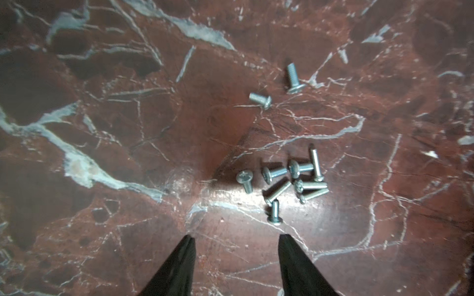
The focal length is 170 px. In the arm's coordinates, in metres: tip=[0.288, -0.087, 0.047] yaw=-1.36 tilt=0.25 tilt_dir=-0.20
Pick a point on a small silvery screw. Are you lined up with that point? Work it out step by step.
Small silvery screw: at (244, 178)
Spot straight below the gripper: (232, 208)
Gap right in the picture ≈ 0.008 m
Gap up in the picture ≈ 0.025 m
Picture right, in the arm's axes = (cos(yaw), sin(yaw)) = (cos(-1.36), sin(-1.36)) = (0.209, -0.978)
Picture up, in the arm's axes = (-sin(yaw), cos(yaw)) = (0.978, 0.209)
Move = gap right × picture right + gap up × picture up = 0.008 × (0.209, -0.978) + 0.025 × (0.978, 0.209) = (0.026, -0.003) m
New position = tip + move = (0.288, -0.087) + (0.026, -0.003) = (0.314, -0.090) m
Length of the move = √(0.026² + (-0.003)²) = 0.026 m
Lined up (within 0.02 m)? 0.026 ≥ 0.02, so no
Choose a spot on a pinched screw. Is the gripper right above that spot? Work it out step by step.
Pinched screw: at (300, 185)
Spot straight below the gripper: (232, 208)
Gap right in the picture ≈ 0.048 m
Gap up in the picture ≈ 0.019 m
Picture right, in the arm's axes = (cos(yaw), sin(yaw)) = (cos(-1.36), sin(-1.36)) = (0.209, -0.978)
Picture up, in the arm's axes = (-sin(yaw), cos(yaw)) = (0.978, 0.209)
Move = gap right × picture right + gap up × picture up = 0.048 × (0.209, -0.978) + 0.019 × (0.978, 0.209) = (0.029, -0.043) m
New position = tip + move = (0.288, -0.087) + (0.029, -0.043) = (0.317, -0.130) m
Length of the move = √(0.029² + (-0.043)²) = 0.052 m
Lined up (within 0.02 m)? 0.052 ≥ 0.02, so no
